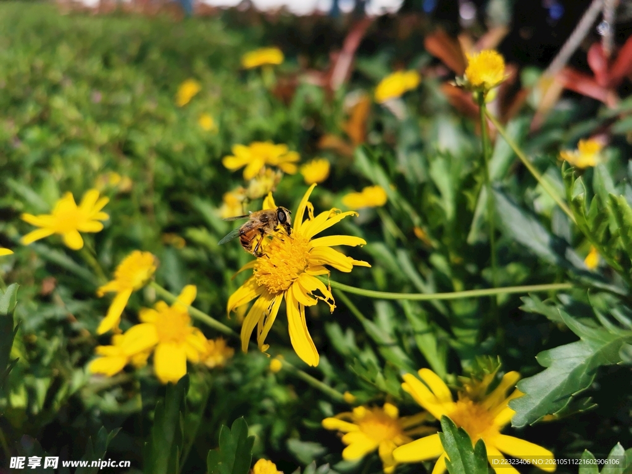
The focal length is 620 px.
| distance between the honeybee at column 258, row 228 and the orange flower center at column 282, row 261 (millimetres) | 20 |
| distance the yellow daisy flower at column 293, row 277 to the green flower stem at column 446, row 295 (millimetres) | 34 |
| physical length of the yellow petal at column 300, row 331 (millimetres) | 16 |
